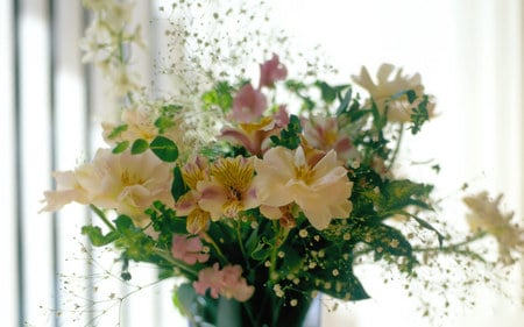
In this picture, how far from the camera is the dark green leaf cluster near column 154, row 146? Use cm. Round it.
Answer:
90
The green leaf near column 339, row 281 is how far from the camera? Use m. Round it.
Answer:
0.96
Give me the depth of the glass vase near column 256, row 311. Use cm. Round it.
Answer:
100
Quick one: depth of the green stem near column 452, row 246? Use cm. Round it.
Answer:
101
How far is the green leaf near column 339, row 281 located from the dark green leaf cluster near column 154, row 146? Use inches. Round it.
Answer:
9
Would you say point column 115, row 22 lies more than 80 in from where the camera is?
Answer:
No
